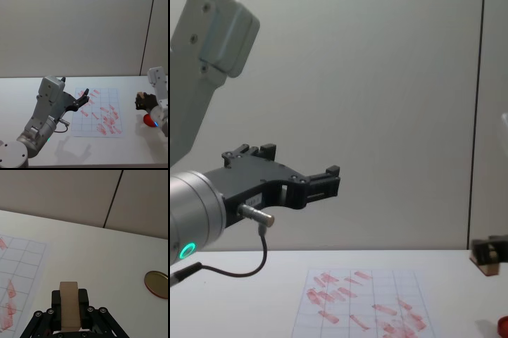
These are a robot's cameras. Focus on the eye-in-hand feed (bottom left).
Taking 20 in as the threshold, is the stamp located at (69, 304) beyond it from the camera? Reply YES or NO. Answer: NO
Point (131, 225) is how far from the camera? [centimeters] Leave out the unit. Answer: 48.1
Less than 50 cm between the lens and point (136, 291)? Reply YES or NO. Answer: YES
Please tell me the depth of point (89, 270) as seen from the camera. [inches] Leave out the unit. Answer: 14.7
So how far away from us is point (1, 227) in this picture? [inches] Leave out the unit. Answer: 15.6
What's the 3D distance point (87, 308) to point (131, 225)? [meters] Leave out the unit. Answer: 0.367
